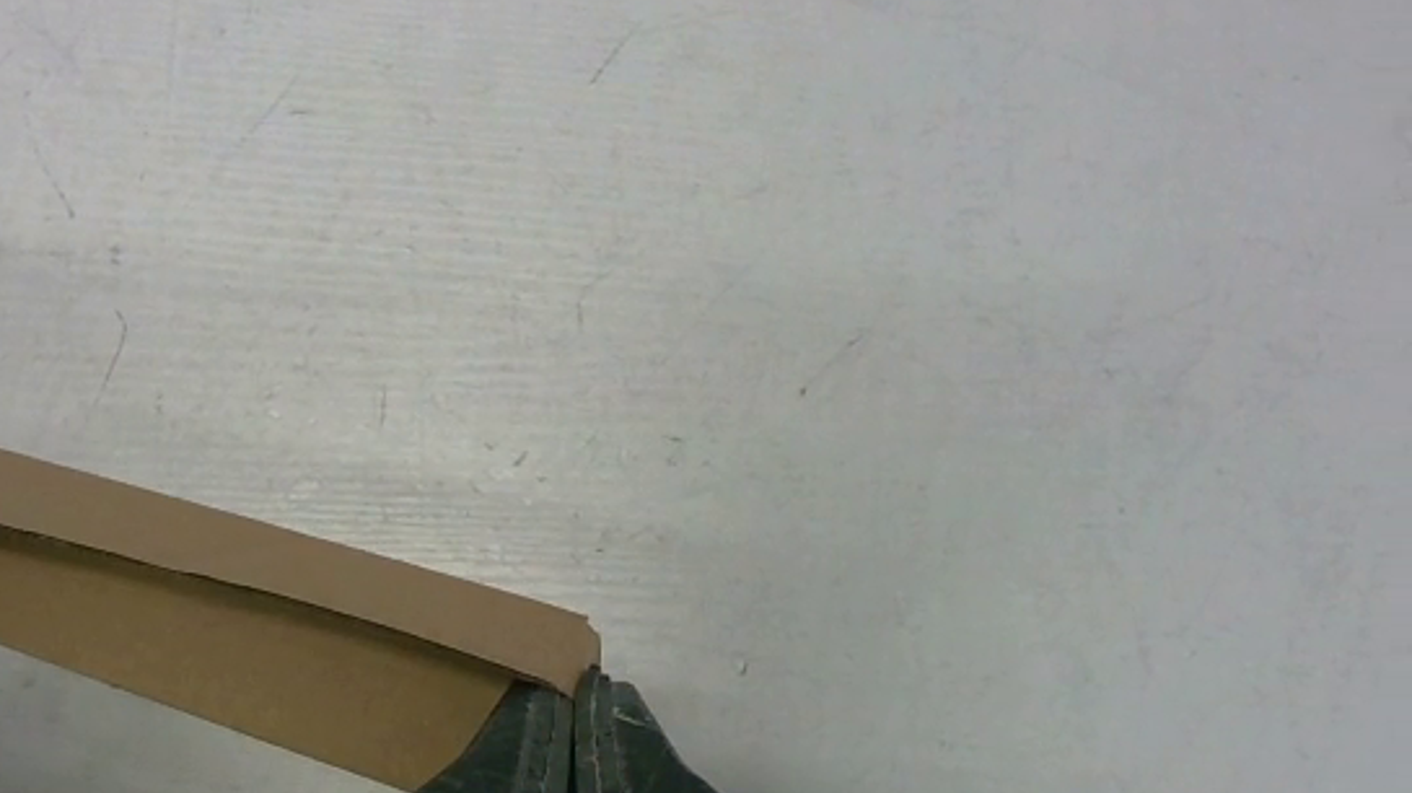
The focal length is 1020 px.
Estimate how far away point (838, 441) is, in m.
0.245
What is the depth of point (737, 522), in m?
0.242
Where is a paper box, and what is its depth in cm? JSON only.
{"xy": [169, 605], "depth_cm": 15.7}
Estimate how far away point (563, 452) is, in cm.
24.5
